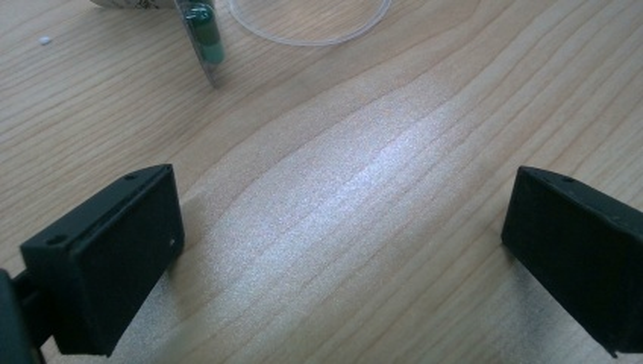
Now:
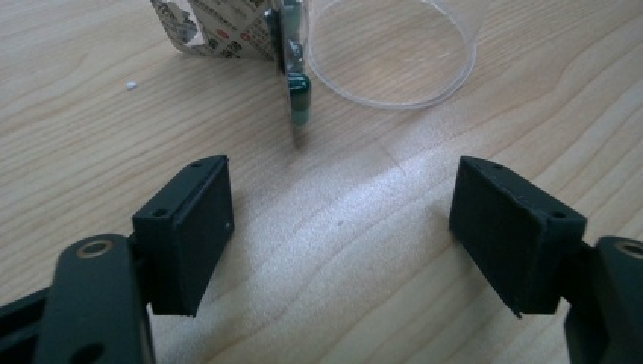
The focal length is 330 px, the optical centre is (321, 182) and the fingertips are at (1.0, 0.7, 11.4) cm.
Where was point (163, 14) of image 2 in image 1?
out of view
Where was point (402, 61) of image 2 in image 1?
[323, 1]
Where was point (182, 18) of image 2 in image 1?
out of view
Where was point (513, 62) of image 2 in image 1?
out of view
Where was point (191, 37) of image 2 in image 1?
out of view
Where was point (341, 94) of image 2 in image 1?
[262, 35]
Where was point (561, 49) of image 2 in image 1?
out of view
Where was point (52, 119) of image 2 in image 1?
out of view
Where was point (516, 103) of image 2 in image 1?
[433, 33]
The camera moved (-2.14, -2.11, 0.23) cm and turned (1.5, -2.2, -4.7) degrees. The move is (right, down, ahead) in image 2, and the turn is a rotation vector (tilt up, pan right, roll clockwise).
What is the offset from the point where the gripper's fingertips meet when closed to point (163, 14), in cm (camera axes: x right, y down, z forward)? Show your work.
Same point in image 1: out of view, so can't triangulate
Depth by eye: about 11.9 cm
Right of the camera = (x - centre x) * depth / focal length = (163 - 321) * 11.9 / 330 = -5.7 cm
Down from the camera = (y - centre y) * depth / focal length = (14 - 182) * 11.9 / 330 = -6.1 cm
Offset = (right, down, depth) - fingertips = (-5.7, -6.1, 11.9) - (1.0, 0.7, 11.4) = (-6.7, -6.8, 0.5) cm
Between the fingers? no
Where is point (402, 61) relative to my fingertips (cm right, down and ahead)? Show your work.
Same point in image 1: (323, 1)
Lens distortion: small
Without the rotation = (323, 1) rotated by (-1.5, 2.2, 4.7) degrees = (350, 13)
Disparity in x = 350 - 402 = -52 px
Pixels from centre = 350 - 321 = 29 px
Depth = (focal length * move right - pixels from centre * move ahead) / disparity = (330 * (-2.14) - 29 * 0.23) / (-52) = (-706.2 - 6.67) / (-52) = -712.87 / (-52) = 13.7 cm
Right of the camera = (x - centre x) * depth / focal length = (402 - 321) * 13.7 / 330 = 3.4 cm
Down from the camera = (y - centre y) * depth / focal length = (61 - 182) * 13.7 / 330 = -5.0 cm
Offset = (right, down, depth) - fingertips = (3.4, -5.0, 13.7) - (1.0, 0.7, 11.4) = (2.4, -5.7, 2.3) cm
Between the fingers? no
